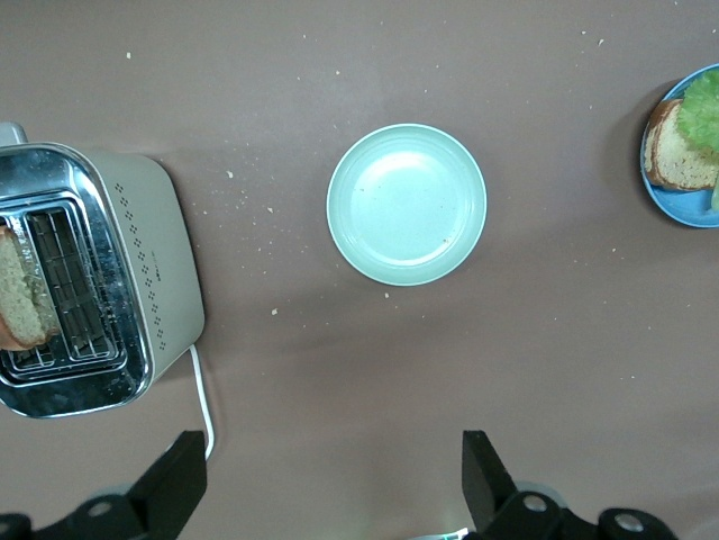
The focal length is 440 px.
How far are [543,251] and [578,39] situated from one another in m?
0.264

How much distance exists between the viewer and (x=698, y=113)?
505 mm

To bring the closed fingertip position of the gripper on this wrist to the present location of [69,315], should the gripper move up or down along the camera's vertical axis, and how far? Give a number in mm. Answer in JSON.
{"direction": "up", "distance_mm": 24}

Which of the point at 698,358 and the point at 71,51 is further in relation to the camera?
the point at 698,358

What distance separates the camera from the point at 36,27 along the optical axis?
1.666 ft

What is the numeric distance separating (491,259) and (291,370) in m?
0.312

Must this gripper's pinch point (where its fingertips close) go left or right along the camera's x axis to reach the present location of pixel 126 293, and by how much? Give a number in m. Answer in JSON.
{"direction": "left", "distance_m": 0.205}

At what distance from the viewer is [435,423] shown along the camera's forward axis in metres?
0.628

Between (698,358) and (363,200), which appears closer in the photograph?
(363,200)

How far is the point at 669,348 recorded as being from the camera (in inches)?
24.28

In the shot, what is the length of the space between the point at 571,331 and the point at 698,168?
0.255 m

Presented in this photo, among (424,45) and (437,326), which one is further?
(437,326)

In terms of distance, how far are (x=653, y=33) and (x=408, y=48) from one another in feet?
0.998

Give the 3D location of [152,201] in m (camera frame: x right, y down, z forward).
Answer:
(-0.226, -0.078, 0.465)

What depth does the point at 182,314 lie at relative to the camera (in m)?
0.498

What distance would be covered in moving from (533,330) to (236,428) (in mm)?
441

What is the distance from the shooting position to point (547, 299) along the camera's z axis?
59.6cm

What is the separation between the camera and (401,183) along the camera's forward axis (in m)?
0.553

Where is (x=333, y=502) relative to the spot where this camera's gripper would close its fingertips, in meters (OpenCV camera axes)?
(-0.034, 0.279, 0.484)

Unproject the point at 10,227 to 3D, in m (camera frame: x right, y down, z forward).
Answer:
(-0.304, -0.040, 0.372)

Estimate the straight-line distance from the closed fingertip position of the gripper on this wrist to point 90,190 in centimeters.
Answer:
33.6

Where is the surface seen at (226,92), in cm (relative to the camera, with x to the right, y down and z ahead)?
(-16.7, -22.2, 52.9)

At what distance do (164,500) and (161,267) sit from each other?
37.7cm

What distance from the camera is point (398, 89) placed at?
53.5 centimetres

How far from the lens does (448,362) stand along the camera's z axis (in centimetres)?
61.0
